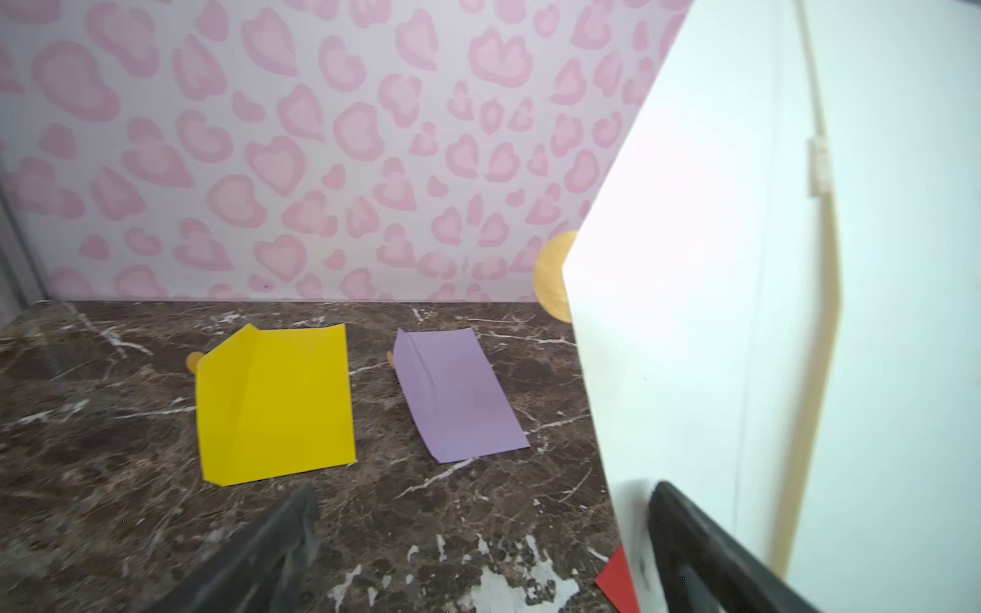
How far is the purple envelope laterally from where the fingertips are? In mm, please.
18mm to the left or so.
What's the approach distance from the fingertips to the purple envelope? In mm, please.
Looks like 254mm.
